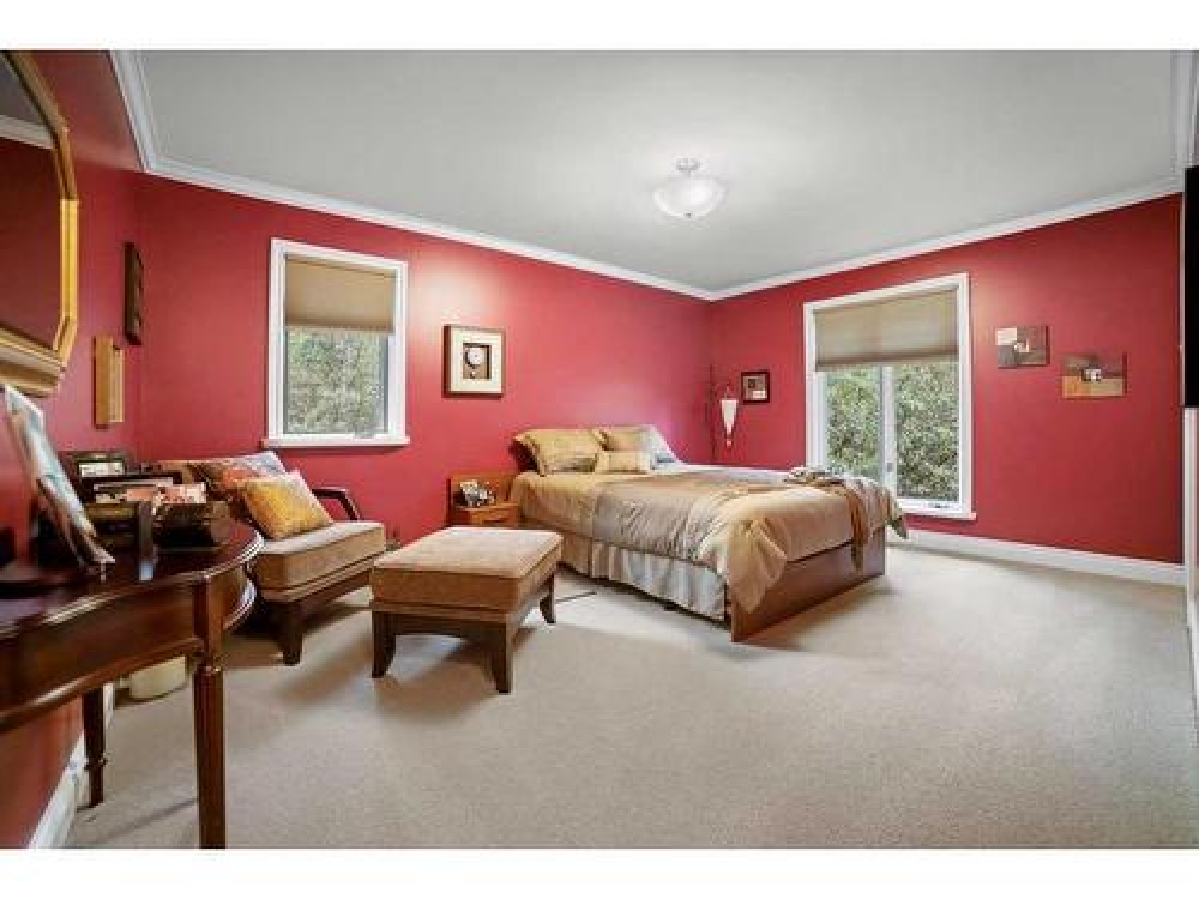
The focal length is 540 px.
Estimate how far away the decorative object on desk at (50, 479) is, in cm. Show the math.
Opposite edges: (7, 385), (99, 575)
Real size ≈ 38.9 cm
Size in the image = √((99 - 7)² + (575 - 385)²) = 211 px
Depth = focal length × real size / size in the image = 540 × 38.9 / 211 = 99.6 cm
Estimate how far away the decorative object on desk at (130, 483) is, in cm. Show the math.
Opposite edges: (80, 492), (177, 482)
Real size ≈ 26.6 cm
Size in the image = √((177 - 80)² + (492 - 482)²) = 98 px
Depth = focal length × real size / size in the image = 540 × 26.6 / 98 = 146.6 cm
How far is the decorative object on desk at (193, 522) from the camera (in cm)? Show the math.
Opposite edges: (153, 527), (230, 525)
Real size ≈ 17.2 cm
Size in the image = √((230 - 153)² + (527 - 525)²) = 77 px
Depth = focal length × real size / size in the image = 540 × 17.2 / 77 = 120.6 cm
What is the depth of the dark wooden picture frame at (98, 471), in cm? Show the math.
Opposite edges: (64, 466), (137, 465)
Real size ≈ 24.1 cm
Size in the image = √((137 - 64)² + (466 - 465)²) = 73 px
Depth = focal length × real size / size in the image = 540 × 24.1 / 73 = 178.3 cm
